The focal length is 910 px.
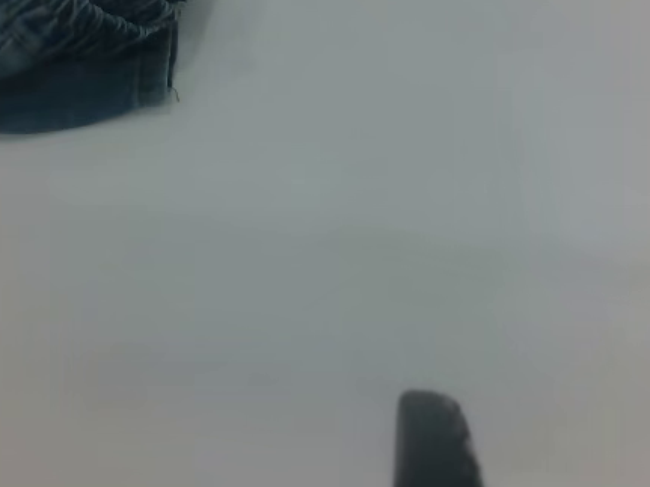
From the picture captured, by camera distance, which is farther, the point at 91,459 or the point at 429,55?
the point at 429,55

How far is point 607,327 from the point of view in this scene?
46.1 centimetres

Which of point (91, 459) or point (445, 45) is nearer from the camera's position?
point (91, 459)

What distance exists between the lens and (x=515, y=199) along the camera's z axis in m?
0.497

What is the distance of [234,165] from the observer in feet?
1.640

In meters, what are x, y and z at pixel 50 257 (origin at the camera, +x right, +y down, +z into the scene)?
(-0.141, 0.007, 0.466)

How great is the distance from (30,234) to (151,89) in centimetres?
10.9

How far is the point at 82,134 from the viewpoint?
19.89 inches

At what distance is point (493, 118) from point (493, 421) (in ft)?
0.587

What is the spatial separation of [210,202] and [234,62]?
0.327 ft

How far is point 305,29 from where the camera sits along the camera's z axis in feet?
1.816

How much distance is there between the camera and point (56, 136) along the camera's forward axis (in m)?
0.504

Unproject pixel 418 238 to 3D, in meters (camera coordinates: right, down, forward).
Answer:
(0.049, -0.002, 0.482)

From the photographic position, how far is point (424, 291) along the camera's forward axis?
1.531 ft

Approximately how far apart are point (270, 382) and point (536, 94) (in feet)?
0.765

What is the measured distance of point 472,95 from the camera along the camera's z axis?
53.2cm

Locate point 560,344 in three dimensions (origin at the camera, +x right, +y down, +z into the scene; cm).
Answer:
(11.4, 4.9, 45.6)

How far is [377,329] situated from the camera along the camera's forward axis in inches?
17.91

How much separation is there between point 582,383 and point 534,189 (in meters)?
0.111

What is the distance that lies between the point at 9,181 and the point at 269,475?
211 mm
